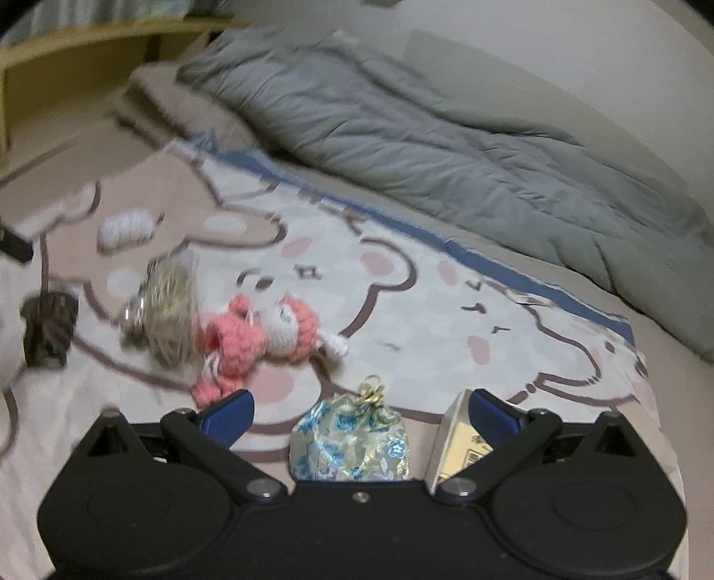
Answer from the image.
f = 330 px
[request] Find a floral brocade drawstring pouch and give the pixel. If something is missing from the image, reply "None".
[reply] x=350, y=439
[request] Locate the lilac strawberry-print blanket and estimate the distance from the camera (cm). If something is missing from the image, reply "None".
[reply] None
[request] Locate a cartoon-bear printed blanket and estimate the distance from the camera (cm). If something is missing from the image, reply "None".
[reply] x=400, y=304, 38.8 cm
